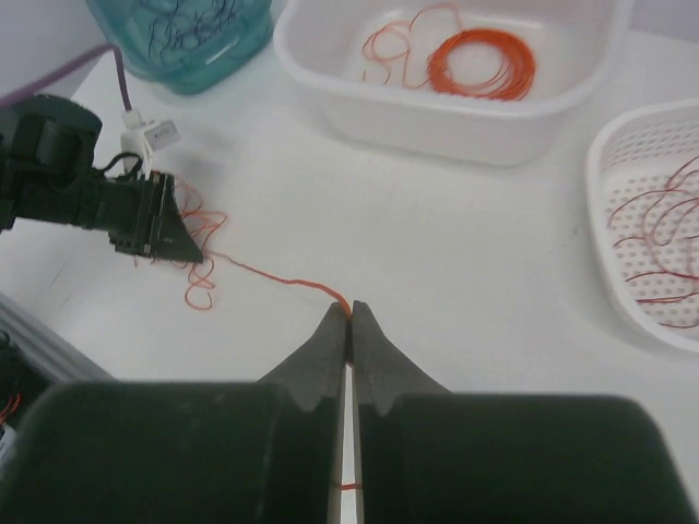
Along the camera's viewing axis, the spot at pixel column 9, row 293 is 0.621 metres out.
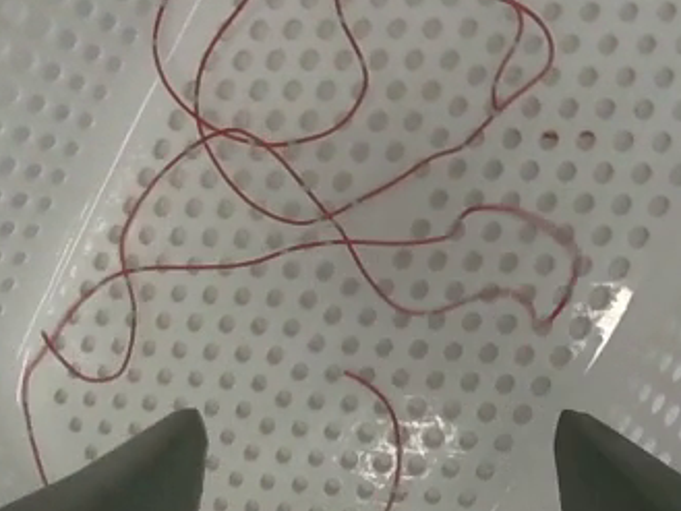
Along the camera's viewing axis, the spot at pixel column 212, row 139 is 0.300 metres out.
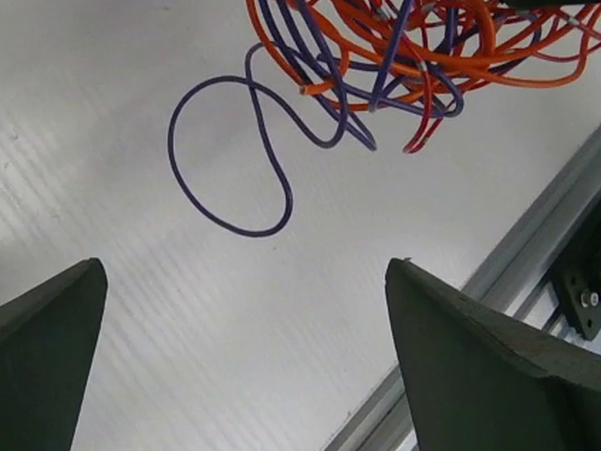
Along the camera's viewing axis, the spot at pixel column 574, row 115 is 0.445 metres out.
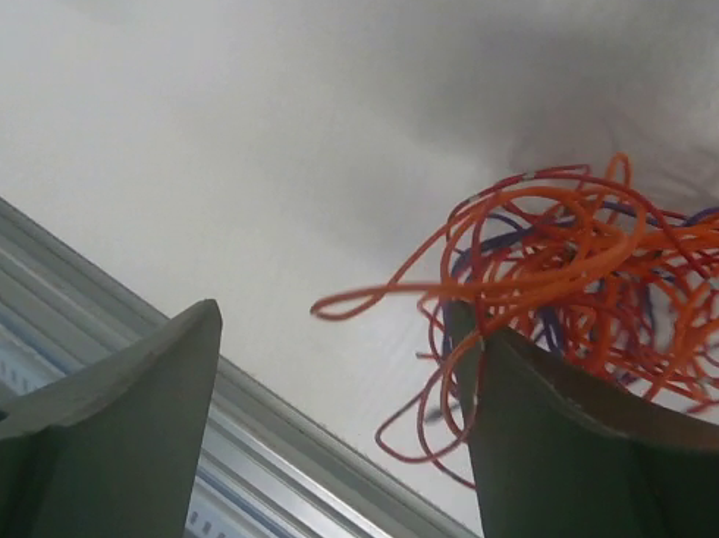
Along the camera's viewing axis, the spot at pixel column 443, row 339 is 0.238 metres out.
